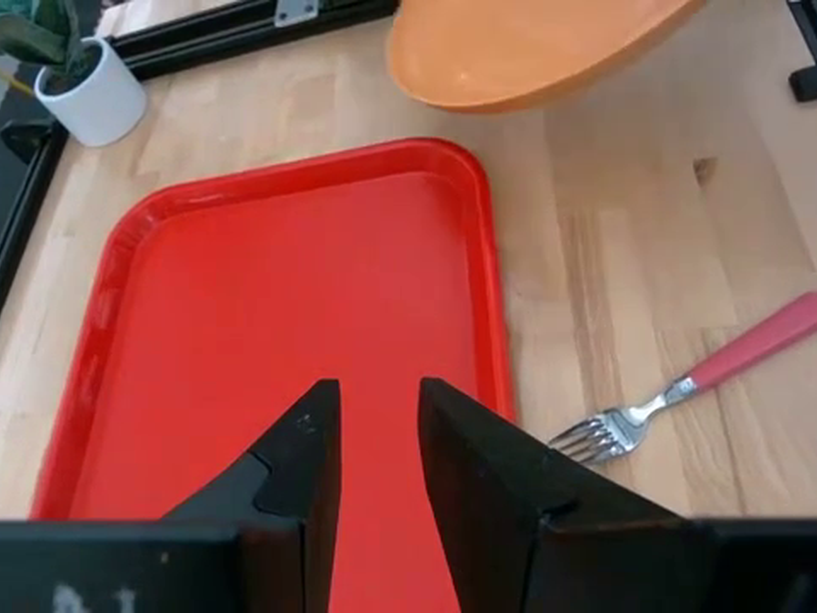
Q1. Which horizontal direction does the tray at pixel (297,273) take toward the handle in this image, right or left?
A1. Right

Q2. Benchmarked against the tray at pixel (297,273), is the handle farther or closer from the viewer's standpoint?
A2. Closer

